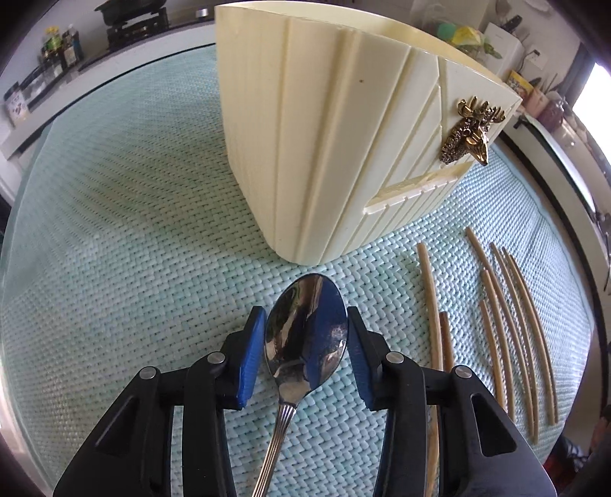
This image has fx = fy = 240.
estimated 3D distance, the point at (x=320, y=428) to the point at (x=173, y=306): 119 mm
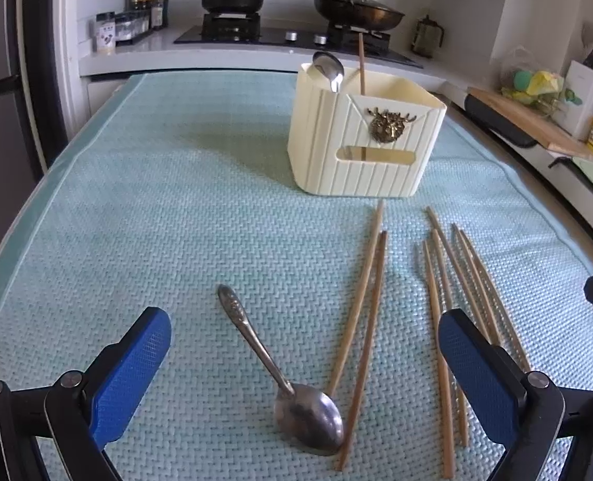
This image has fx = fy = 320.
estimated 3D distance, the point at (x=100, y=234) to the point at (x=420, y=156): 362 mm
